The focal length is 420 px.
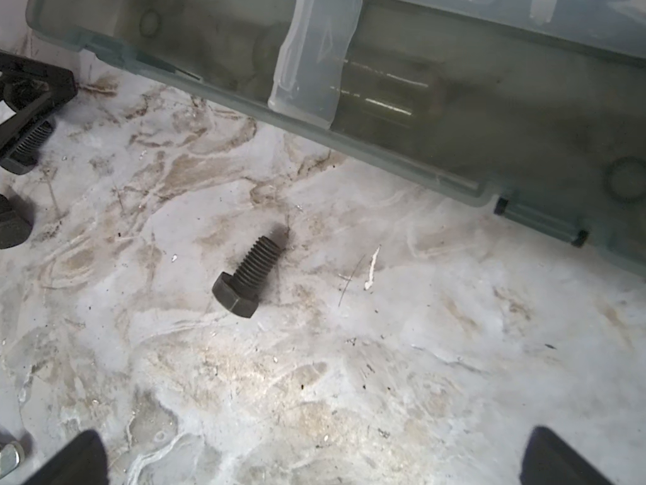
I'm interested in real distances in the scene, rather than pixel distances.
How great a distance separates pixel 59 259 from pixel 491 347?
251 mm

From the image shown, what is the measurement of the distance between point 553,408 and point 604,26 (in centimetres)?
12.8

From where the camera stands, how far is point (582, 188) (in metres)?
0.16

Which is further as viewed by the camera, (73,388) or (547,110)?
(73,388)

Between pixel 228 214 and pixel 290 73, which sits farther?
pixel 228 214

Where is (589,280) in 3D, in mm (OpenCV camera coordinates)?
(98, 13, 160)

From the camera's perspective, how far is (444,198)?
0.18 m

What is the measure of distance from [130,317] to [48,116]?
5.25 inches

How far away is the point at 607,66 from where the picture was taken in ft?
0.50

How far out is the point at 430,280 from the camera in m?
0.18

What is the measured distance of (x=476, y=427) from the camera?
178 millimetres

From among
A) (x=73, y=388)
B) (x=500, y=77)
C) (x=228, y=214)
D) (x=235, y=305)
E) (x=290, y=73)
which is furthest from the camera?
(x=73, y=388)

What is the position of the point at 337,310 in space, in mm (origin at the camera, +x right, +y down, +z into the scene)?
(6, 28, 198)

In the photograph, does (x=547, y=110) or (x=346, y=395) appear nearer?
(x=547, y=110)

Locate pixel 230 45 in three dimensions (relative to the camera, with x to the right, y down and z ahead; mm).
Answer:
(-48, -95, 210)

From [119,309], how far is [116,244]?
35 mm

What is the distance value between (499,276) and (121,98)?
0.723ft

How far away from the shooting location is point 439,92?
0.573 feet

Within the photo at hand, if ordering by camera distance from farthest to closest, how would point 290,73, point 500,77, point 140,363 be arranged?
1. point 140,363
2. point 500,77
3. point 290,73

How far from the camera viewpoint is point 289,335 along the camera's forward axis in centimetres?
20.7

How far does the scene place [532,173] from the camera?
16.4 cm

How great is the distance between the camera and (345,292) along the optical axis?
196 mm

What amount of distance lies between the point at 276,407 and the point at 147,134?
0.15 meters
